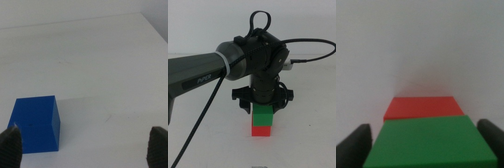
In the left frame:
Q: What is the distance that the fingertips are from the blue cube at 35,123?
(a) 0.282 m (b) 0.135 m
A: (b) 0.135 m
